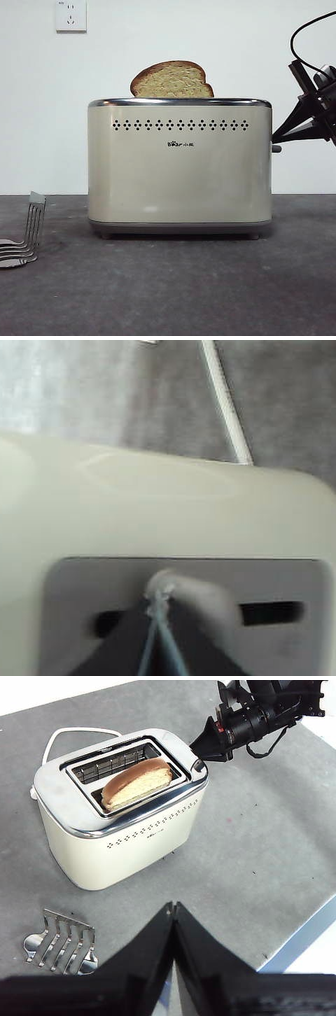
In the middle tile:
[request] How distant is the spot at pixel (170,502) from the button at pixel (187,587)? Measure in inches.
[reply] roughly 1.1 inches
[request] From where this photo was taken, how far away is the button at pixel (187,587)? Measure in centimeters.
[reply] It's roughly 15.4 centimeters from the lens.
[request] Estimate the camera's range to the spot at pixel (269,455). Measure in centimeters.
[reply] It's 28.5 centimeters away.
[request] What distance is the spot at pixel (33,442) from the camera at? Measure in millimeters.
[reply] Maybe 155 millimeters.
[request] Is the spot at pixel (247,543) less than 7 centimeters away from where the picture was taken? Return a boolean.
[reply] false
